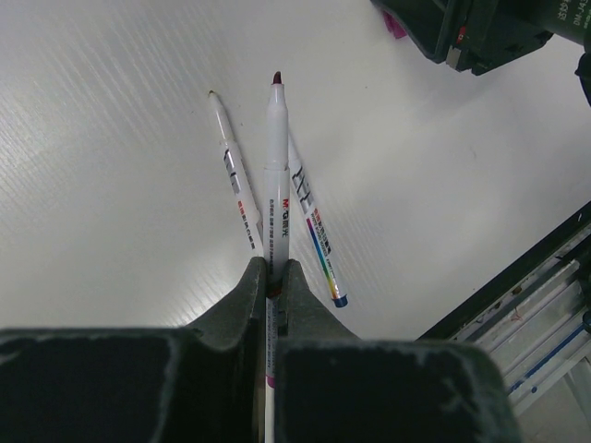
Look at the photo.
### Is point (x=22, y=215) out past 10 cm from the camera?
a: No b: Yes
b

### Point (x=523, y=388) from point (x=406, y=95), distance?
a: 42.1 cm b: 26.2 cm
b

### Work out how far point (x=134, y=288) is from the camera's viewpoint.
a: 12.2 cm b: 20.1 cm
b

